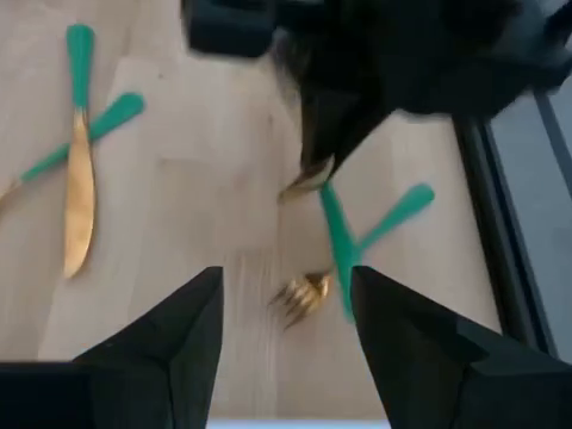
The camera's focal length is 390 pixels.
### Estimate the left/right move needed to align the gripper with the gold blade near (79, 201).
left by 127 mm

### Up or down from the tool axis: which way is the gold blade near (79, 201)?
down

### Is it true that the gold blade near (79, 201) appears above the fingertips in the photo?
yes

